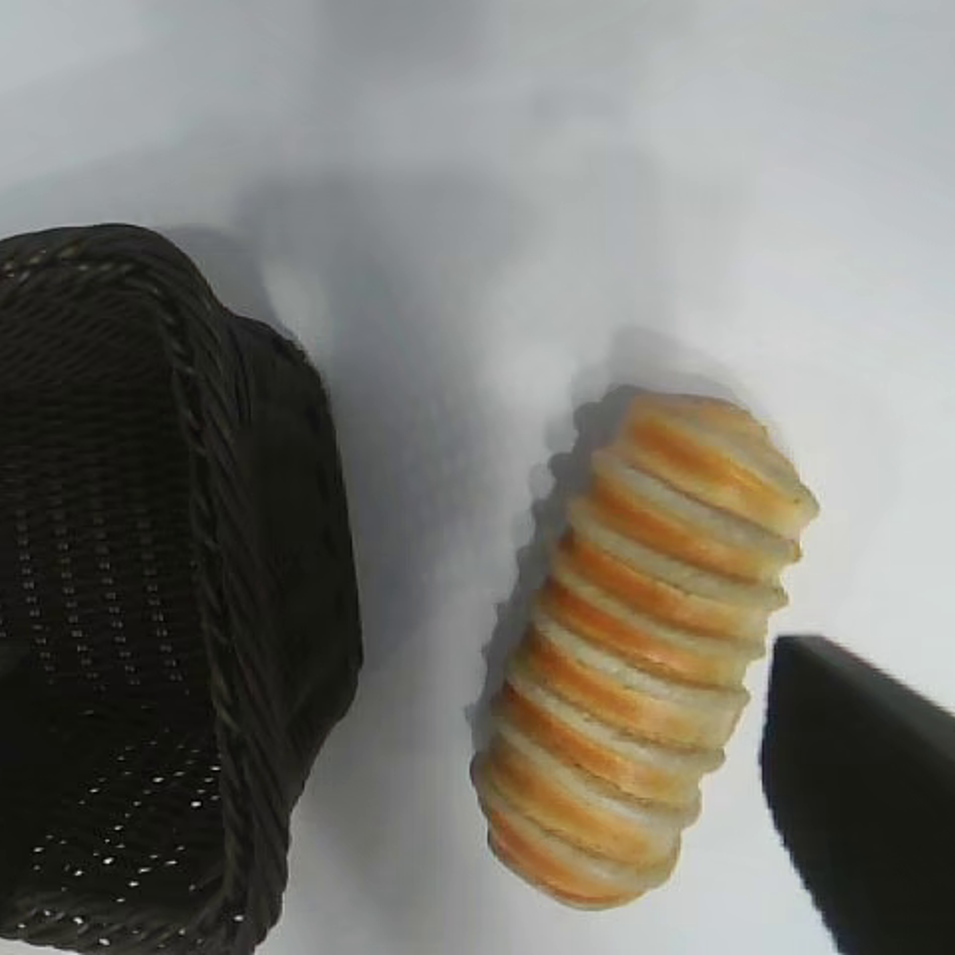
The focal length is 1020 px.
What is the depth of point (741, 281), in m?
0.29
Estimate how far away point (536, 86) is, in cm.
31.4
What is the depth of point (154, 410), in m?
0.36
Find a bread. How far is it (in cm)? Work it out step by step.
Location: (639, 645)
Opposite edges: (541, 892), (735, 404)
Apparent span = √((735 − 541)² + (892 − 404)²) = 525 px
Real span ≈ 14.0 cm
Distance from the camera = focal length × real span / apparent span = 1020 × 14.0 / 525 = 27.2 cm
